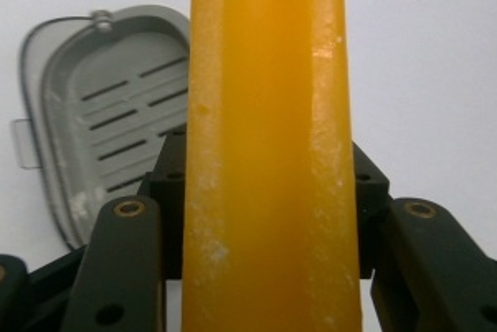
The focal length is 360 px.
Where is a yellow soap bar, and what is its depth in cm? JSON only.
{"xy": [269, 169], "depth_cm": 7.2}
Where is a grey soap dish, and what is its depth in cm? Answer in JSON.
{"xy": [104, 113], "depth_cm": 17.7}
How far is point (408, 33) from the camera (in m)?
0.256
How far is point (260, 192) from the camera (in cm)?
7.1
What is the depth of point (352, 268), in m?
0.069
